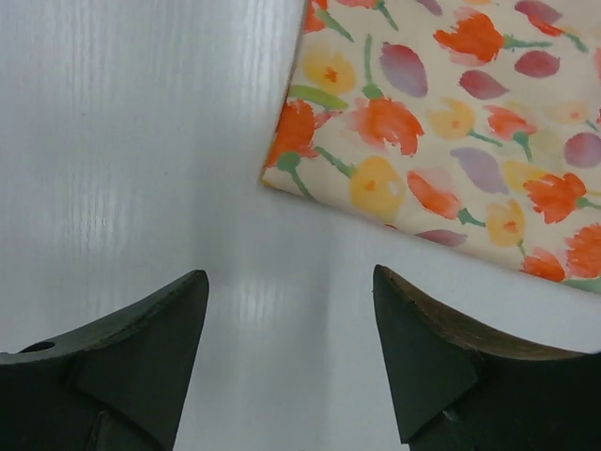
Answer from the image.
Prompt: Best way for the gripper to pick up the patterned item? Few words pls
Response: Pinch a corner or edge gently, then lift.

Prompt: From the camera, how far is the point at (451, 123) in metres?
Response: 0.189

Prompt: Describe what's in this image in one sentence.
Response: A cream fabric-like piece with an orange, yellow and purple floral print lies flat on a plain pale surface, with two dark gripper fingers at the bottom of the frame.

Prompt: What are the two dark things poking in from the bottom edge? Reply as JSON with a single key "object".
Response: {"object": "gripper fingers"}

